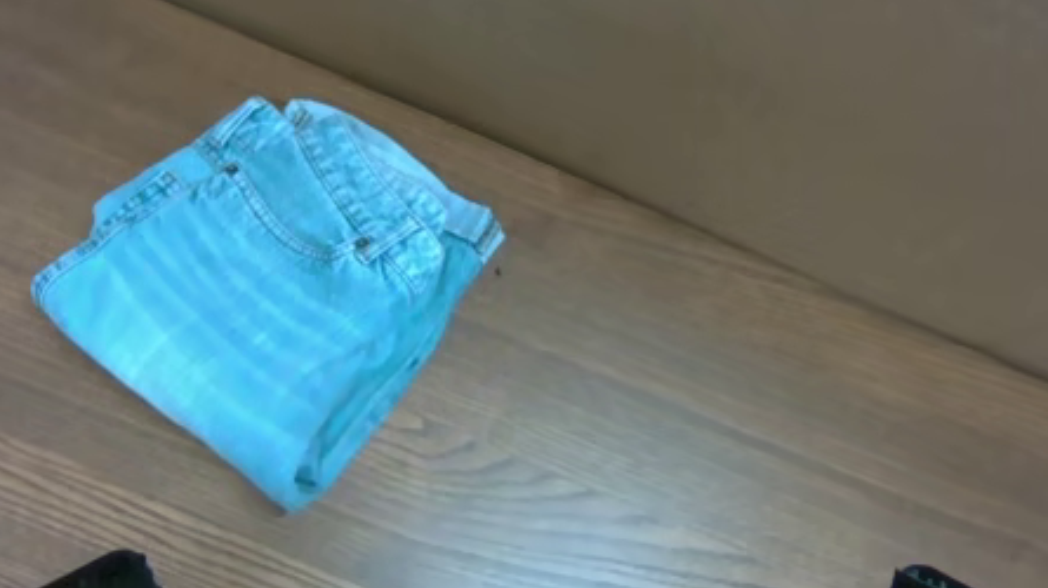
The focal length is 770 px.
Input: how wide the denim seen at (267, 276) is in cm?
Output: Around 24.1 cm.
